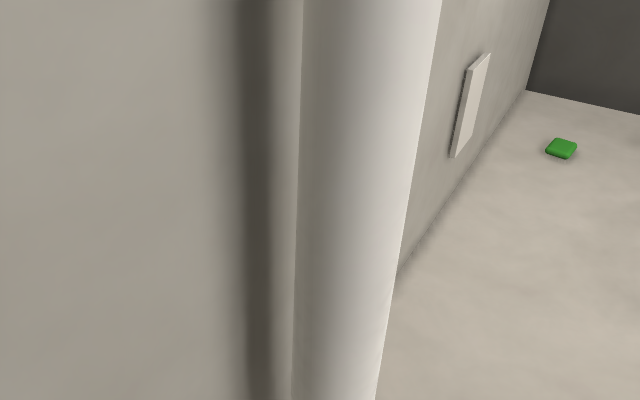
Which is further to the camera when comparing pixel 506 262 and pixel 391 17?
pixel 506 262

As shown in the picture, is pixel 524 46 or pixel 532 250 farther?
pixel 524 46

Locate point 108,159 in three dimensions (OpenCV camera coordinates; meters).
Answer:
(-0.156, -0.030, 0.393)

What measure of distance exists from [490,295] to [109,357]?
1059mm

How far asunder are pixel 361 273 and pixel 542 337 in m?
0.878

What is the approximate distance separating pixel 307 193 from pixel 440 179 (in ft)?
3.490

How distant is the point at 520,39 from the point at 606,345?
1239 mm

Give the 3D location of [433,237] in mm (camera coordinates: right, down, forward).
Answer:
(324, 107, 1515)

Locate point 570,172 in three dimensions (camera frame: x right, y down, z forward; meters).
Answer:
(0.885, -0.097, 1.878)

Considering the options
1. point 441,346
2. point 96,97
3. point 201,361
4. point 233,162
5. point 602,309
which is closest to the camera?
point 96,97

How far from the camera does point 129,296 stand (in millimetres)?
462

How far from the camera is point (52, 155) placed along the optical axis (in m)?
0.349

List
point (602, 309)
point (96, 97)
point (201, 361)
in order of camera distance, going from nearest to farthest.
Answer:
point (96, 97) → point (201, 361) → point (602, 309)

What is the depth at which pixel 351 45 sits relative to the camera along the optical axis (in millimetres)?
394

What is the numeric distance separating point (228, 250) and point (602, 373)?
3.115 ft

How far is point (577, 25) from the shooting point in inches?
95.47

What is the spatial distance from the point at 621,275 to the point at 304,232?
48.31 inches

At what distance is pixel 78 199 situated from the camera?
14.94 inches

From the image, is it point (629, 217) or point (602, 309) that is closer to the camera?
point (602, 309)

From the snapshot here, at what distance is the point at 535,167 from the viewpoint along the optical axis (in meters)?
1.896

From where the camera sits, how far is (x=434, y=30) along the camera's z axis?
1.355 feet

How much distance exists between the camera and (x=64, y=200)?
1.210 feet

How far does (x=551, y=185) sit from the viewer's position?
179.5cm
